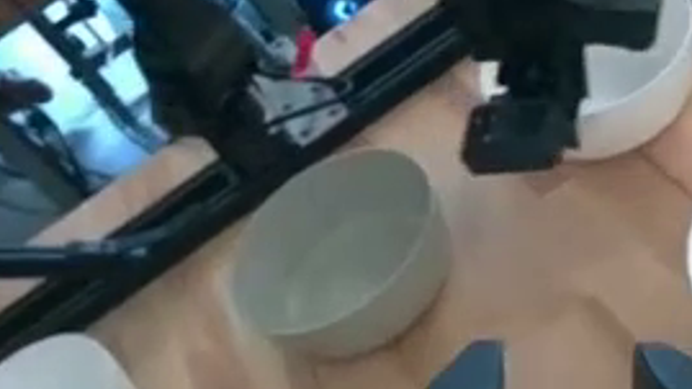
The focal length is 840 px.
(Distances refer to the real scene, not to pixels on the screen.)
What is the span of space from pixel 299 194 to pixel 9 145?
4.561 feet

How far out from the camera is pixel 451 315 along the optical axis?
55.8 centimetres

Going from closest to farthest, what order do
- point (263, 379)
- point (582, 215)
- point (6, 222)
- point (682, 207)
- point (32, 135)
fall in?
point (682, 207), point (582, 215), point (263, 379), point (32, 135), point (6, 222)

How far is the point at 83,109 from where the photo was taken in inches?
113.22

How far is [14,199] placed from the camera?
2.473 m

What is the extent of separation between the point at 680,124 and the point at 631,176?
5.4 cm

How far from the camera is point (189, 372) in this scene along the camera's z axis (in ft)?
2.164

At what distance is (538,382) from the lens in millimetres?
485

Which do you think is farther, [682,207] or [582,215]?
[582,215]

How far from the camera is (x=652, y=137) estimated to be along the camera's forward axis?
0.568 m

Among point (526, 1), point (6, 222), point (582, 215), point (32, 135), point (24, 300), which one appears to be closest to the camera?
point (526, 1)

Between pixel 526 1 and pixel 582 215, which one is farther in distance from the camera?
pixel 582 215

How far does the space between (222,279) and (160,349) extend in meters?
0.072

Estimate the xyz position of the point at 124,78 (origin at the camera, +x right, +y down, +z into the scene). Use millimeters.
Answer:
(-654, -350, 2754)

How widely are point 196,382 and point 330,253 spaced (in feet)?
0.444

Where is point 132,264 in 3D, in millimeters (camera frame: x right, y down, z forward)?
(-175, 59, 753)

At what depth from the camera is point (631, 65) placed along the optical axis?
629 mm

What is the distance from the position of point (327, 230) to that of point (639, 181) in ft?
0.782

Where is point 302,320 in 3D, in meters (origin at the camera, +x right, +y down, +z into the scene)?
(-0.029, 0.092, 0.624)

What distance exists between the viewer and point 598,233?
53.8 cm

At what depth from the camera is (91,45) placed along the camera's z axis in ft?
8.836

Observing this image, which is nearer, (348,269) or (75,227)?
(348,269)

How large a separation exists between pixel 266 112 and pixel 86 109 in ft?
7.396
